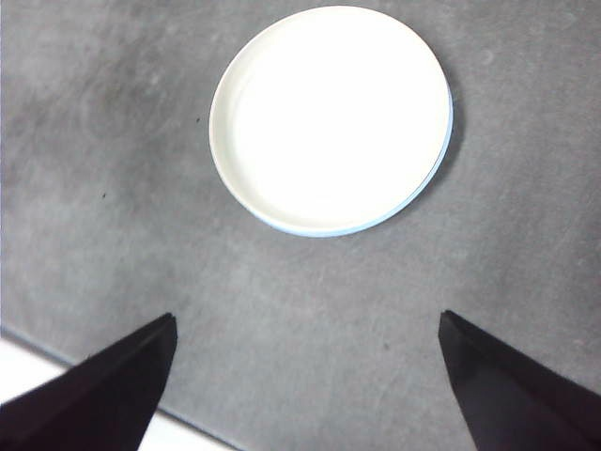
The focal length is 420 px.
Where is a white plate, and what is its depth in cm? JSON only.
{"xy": [329, 117], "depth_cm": 38.7}
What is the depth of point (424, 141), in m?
0.35
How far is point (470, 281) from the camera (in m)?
0.32
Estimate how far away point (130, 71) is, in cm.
46.7
